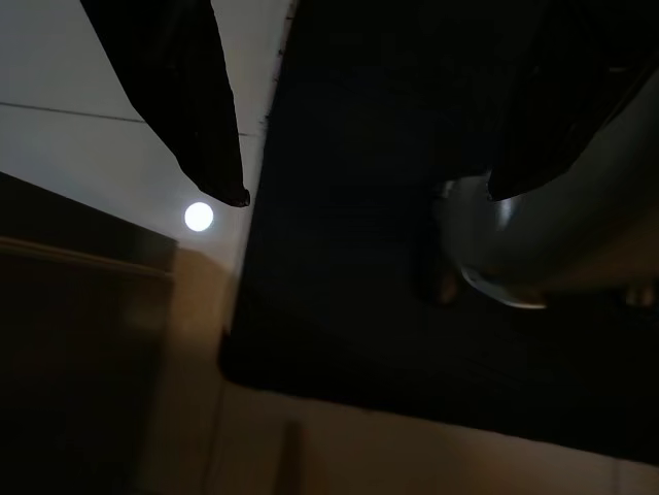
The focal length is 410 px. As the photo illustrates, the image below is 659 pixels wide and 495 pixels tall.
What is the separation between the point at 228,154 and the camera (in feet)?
0.313

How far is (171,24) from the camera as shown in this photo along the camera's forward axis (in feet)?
0.203

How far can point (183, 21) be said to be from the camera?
0.063 m

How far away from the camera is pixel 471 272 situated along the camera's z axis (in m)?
0.389

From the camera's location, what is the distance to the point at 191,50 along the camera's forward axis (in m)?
0.067

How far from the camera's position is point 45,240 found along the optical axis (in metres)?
0.251

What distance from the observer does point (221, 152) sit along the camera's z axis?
9.1cm

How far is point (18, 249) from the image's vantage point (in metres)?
0.229
